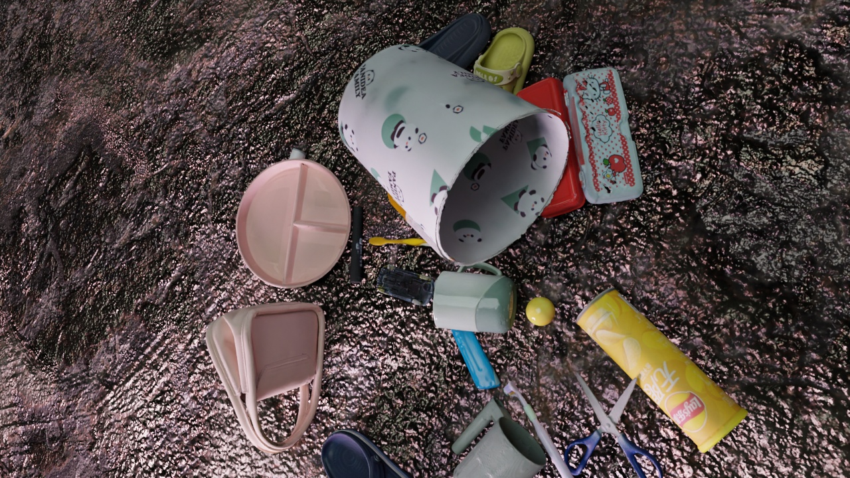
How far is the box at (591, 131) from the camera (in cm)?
86.7
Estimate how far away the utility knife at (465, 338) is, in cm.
91.5
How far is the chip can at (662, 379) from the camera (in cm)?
75.6
